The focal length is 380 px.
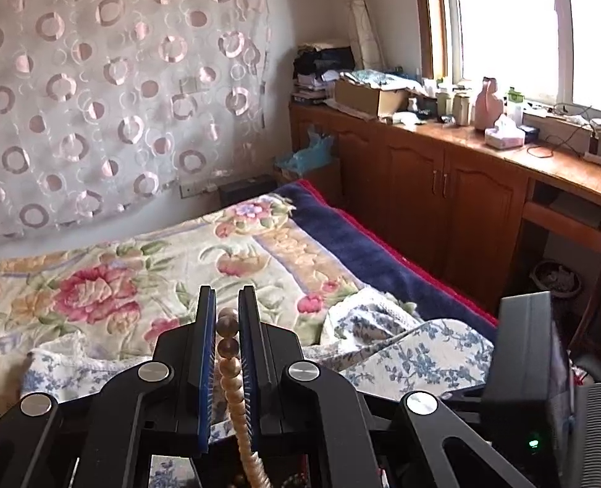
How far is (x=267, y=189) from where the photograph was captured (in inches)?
86.27

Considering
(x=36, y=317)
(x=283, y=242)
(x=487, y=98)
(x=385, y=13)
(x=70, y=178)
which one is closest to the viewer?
(x=36, y=317)

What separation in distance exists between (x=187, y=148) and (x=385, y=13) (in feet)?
4.539

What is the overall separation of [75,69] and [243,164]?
1101 mm

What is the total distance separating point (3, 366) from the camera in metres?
0.704

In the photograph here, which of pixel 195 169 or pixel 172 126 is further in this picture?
pixel 195 169

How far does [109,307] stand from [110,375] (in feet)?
0.947

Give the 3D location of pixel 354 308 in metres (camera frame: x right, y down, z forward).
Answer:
(0.139, 0.163, 0.952)

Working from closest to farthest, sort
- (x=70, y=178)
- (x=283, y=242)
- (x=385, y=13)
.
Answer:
(x=283, y=242)
(x=70, y=178)
(x=385, y=13)

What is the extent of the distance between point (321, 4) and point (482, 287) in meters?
1.866

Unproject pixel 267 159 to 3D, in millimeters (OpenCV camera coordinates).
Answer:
(-194, -512, 2267)

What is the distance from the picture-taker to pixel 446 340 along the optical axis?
0.495 meters

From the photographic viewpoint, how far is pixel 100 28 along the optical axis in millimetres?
1451

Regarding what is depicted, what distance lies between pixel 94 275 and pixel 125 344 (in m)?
0.367

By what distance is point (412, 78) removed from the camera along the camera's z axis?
1825 mm

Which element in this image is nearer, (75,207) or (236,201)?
(75,207)

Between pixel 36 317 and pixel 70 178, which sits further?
pixel 70 178

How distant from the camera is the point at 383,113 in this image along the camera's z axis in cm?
170.4

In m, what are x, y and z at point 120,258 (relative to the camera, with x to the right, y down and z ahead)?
(-0.601, 0.057, 1.178)

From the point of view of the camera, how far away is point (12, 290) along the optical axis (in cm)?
97.2

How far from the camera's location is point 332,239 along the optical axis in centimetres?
128.3

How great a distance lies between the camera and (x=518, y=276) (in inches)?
56.67

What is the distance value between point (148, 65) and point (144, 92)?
0.151 meters
